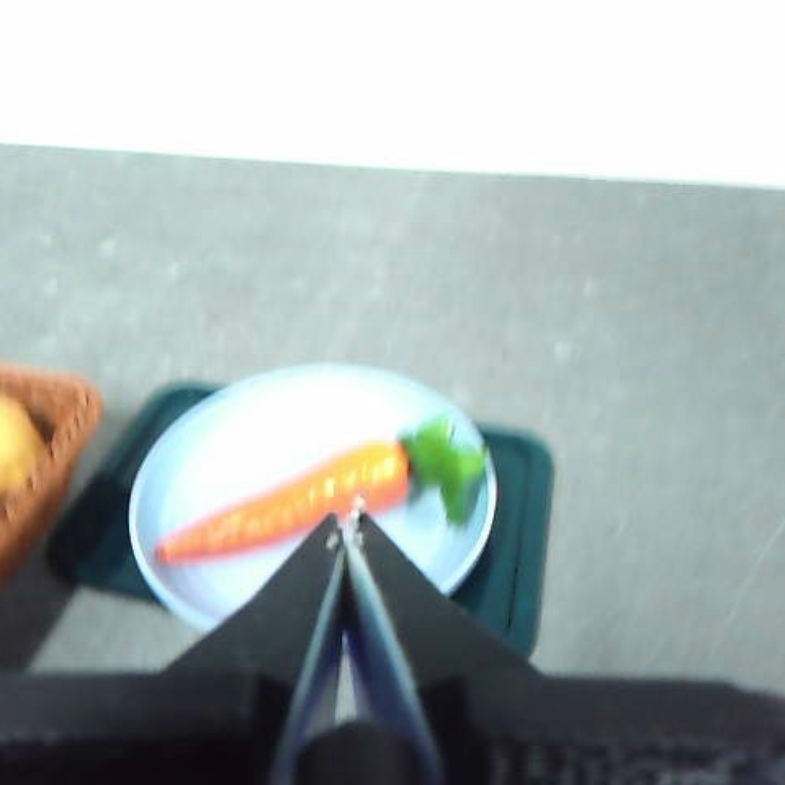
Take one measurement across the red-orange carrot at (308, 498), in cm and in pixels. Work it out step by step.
Physical size ~ 13.8 cm
Edge pixels: (157, 549), (408, 465)
Size in pixels = sqrt((408 - 157)**2 + (549 - 465)**2) = 265 px
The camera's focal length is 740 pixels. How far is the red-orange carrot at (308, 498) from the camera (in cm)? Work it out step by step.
Depth = focal length * physical size / size in pixels = 740 * 13.8 / 265 = 38.5 cm
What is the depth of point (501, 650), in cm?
8.5
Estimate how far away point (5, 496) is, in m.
0.401
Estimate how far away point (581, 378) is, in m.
0.496
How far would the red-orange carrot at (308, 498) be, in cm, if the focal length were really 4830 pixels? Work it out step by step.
Depth = focal length * physical size / size in pixels = 4830 * 13.8 / 265 = 251.5 cm
